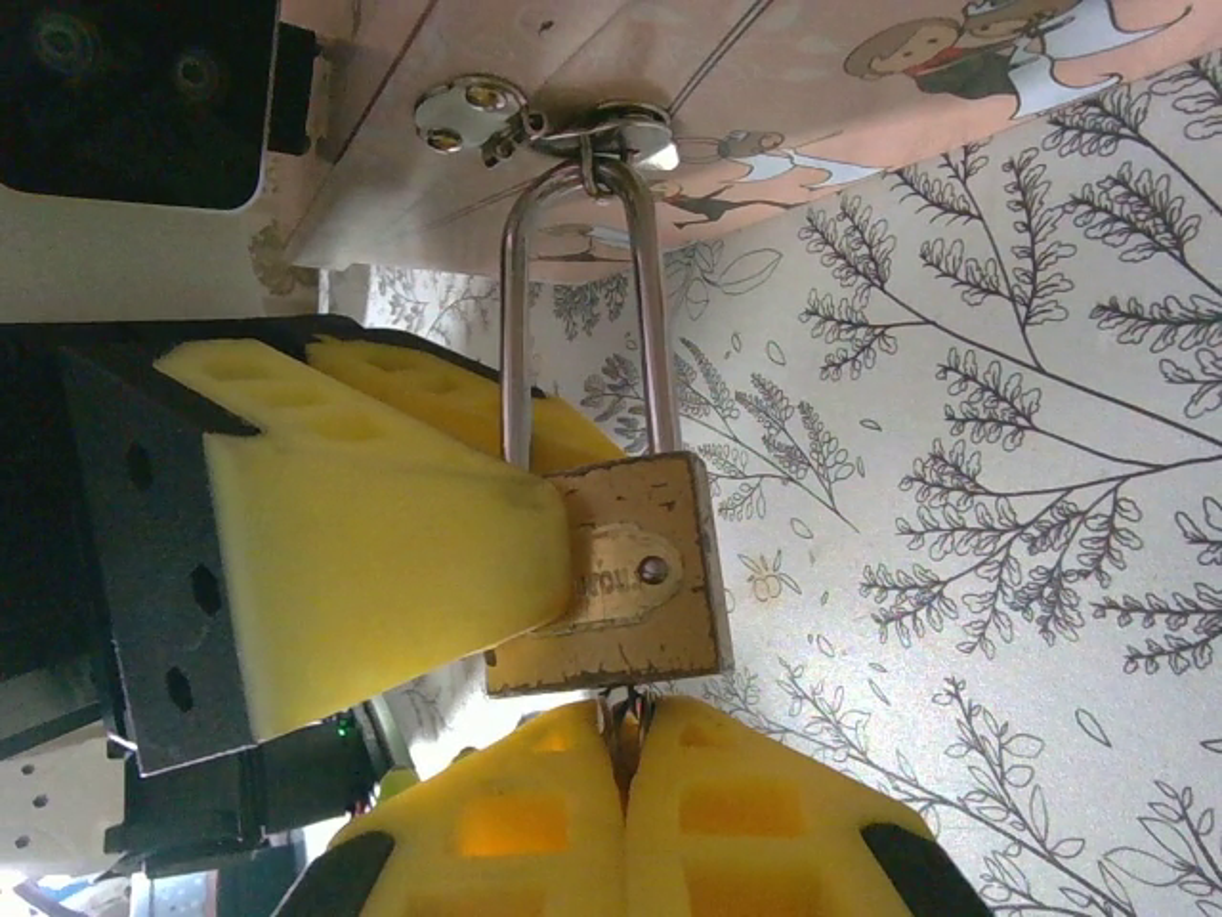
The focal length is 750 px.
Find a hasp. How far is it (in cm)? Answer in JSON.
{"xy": [464, 117], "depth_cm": 10.0}
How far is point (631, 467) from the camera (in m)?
0.09
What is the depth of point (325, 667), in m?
0.08
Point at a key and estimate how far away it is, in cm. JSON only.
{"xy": [625, 709], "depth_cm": 8.9}
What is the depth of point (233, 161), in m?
0.12
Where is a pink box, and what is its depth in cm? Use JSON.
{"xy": [802, 96], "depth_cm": 10.0}
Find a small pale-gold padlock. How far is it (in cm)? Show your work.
Location: (613, 562)
Edge pixels: (583, 466), (611, 684)
Size in pixels = √((611 − 583)² + (684 − 466)²) = 220 px
True size ≈ 2.5 cm
Depth = focal length × true size / size in pixels = 750 × 2.5 / 220 = 8.5 cm
